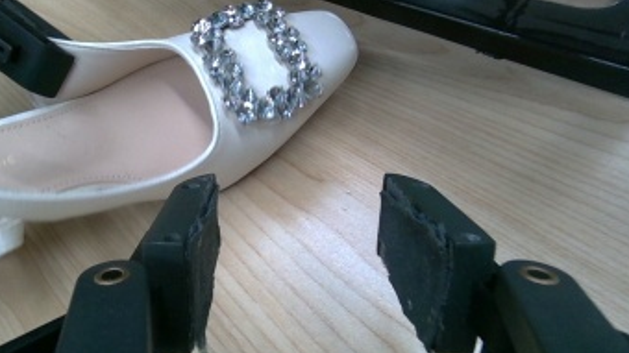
[request] Find the true width of the rhinestone buckle. I need it in centimeters. No need to be exact.
[reply] 4
